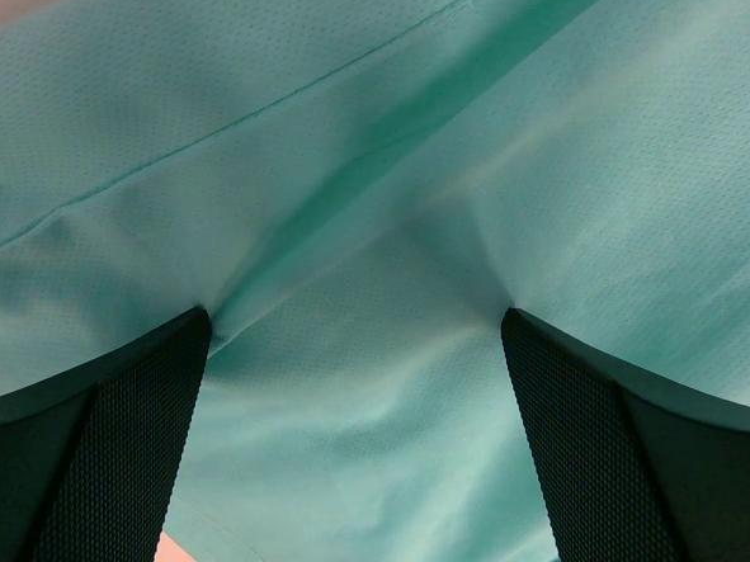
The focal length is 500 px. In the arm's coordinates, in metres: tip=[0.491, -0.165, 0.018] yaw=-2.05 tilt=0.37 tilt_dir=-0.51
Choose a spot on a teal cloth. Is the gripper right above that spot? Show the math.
Teal cloth: pixel (354, 152)
Where the gripper would land: (354, 321)
Offset right in the image: about 0.000 m
Offset up in the image: about 0.052 m
Image right, in the arm's axes = (cos(yaw), sin(yaw)) = (cos(-2.05), sin(-2.05)) = (-0.461, -0.887)
Image up, in the arm's axes = (-sin(yaw), cos(yaw)) = (0.887, -0.461)
Move = offset right * image right + offset up * image up = 0.000 * (-0.461, -0.887) + 0.052 * (0.887, -0.461) = (0.046, -0.024) m
New position = tip + move = (0.491, -0.165) + (0.046, -0.024) = (0.537, -0.189) m
Distance to move = sqrt(0.046^2 + (-0.024)^2) = 0.052 m
Lined up (within 0.02 m)? 0.052 >= 0.02, so no
